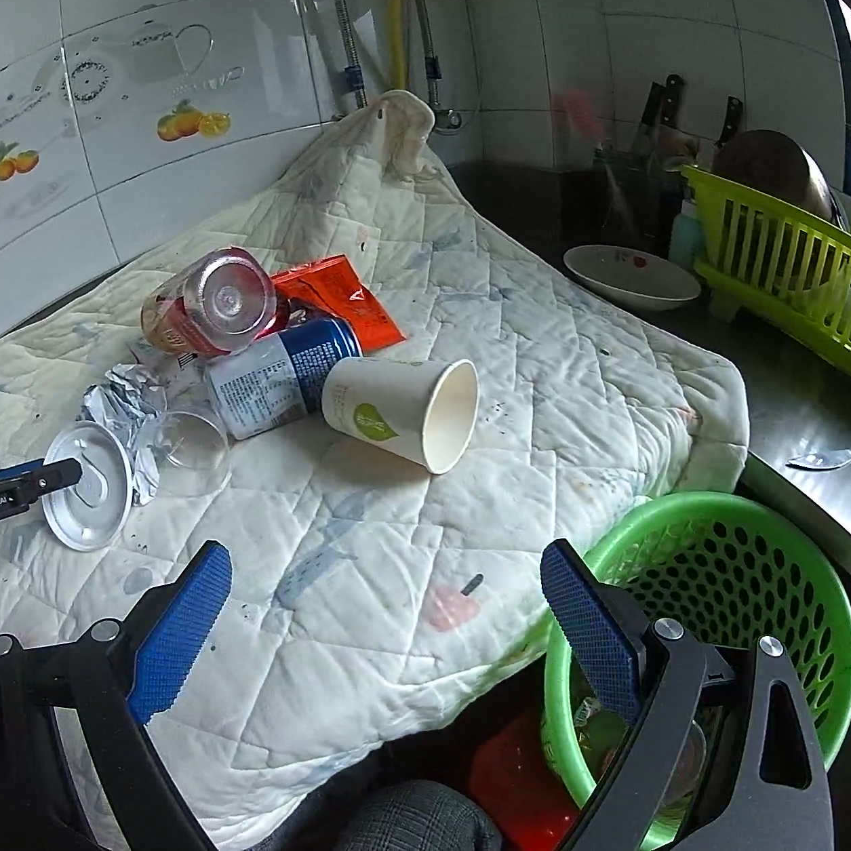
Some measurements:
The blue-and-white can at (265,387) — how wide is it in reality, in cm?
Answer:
6.6 cm.
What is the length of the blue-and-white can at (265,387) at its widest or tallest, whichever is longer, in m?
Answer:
0.110 m.
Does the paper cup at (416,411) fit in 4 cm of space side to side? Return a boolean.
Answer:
False
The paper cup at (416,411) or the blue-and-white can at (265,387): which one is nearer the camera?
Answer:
The paper cup.
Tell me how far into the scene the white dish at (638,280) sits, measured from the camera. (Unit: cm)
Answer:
45.7 cm.
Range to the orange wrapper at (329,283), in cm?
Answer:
37.2 cm.
